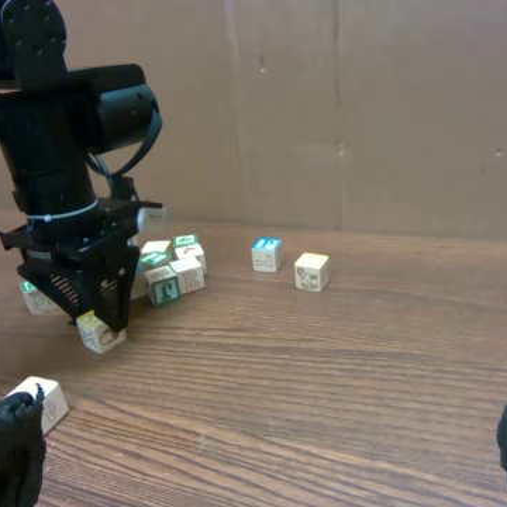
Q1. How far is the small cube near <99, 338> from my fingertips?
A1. 37.0 cm.

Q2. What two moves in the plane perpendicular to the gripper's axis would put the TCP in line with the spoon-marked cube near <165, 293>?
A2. Left by 13.0 cm, then down by 17.9 cm.

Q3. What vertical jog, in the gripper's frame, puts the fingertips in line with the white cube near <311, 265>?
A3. Down by 14.6 cm.

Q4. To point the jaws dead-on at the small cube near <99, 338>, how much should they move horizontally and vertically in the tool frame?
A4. Left by 17.1 cm, then down by 17.7 cm.

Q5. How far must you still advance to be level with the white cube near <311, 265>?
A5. 37.0 cm.

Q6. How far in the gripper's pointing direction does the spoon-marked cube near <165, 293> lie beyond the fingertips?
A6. 36.5 cm.

